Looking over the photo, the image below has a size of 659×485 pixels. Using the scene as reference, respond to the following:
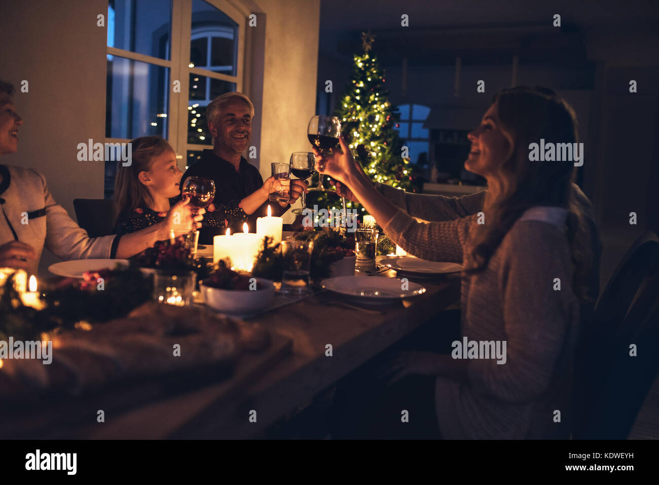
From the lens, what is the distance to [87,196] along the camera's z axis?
3.21m

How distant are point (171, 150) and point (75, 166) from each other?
116cm

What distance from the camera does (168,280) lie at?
1.09m

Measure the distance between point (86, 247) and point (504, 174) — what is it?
136cm

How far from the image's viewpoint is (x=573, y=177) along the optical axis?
51.0 inches

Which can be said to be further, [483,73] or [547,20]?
[483,73]

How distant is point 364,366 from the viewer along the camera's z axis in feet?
5.66

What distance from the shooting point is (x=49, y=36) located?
2.89 meters

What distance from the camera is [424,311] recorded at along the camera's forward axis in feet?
4.83

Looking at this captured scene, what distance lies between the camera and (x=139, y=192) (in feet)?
7.23

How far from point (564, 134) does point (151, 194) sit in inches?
64.7

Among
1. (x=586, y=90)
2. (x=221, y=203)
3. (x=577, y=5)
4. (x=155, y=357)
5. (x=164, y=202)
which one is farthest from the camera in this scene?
(x=586, y=90)

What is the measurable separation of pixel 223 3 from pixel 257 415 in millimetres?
4224

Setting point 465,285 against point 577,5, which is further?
point 577,5

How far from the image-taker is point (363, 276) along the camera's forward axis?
1.62 m

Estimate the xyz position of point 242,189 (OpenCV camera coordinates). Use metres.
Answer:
(-0.48, -0.29, 2.95)

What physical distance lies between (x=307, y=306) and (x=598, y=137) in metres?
8.57

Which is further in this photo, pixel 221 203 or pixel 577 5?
pixel 577 5

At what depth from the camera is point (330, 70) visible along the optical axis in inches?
389

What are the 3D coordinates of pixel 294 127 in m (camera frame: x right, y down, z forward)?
(-0.34, -1.14, 5.35)

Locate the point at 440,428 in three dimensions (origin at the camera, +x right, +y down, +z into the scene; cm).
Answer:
(26, 44, 127)

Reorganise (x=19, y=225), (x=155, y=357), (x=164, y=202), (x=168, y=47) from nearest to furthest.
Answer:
(x=155, y=357), (x=19, y=225), (x=164, y=202), (x=168, y=47)

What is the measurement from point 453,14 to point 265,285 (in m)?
6.42
